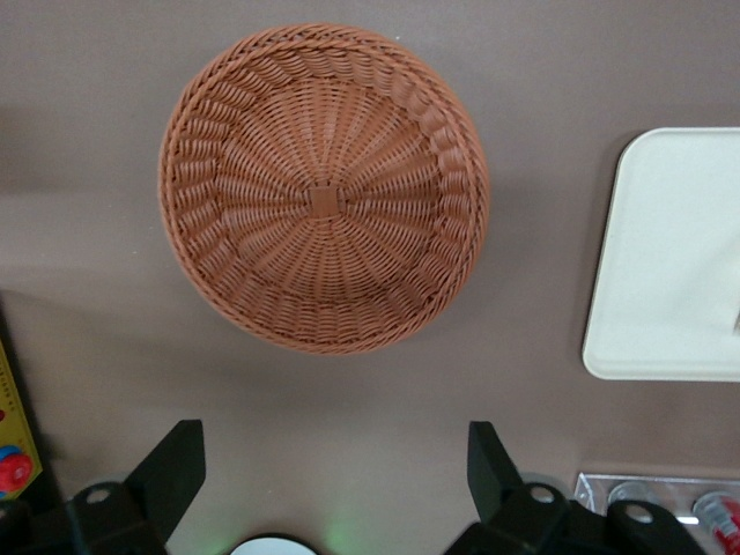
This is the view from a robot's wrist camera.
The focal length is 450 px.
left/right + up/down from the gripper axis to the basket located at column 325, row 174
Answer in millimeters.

left 31 millimeters and up 111 millimeters

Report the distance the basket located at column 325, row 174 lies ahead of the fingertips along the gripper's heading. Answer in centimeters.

about 28.2 centimeters

